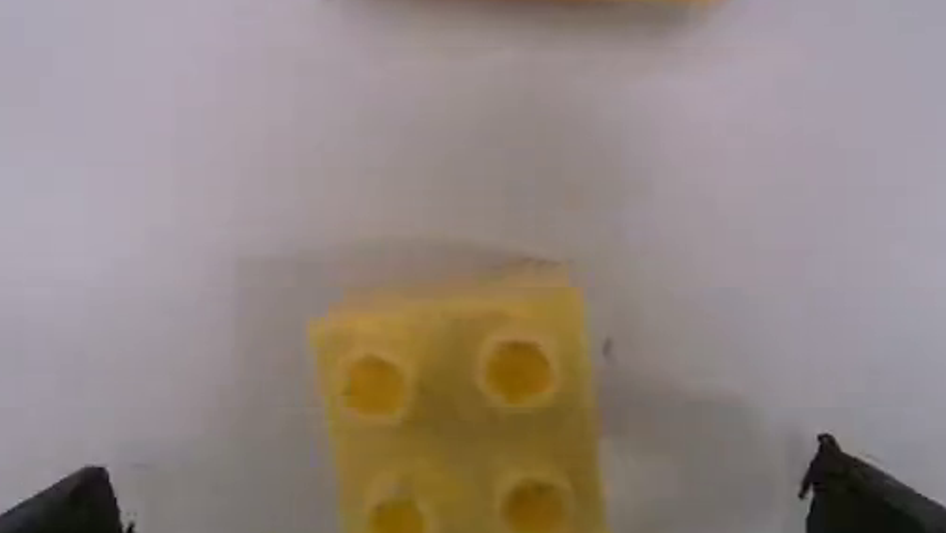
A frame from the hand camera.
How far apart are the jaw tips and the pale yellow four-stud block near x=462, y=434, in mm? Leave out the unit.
15
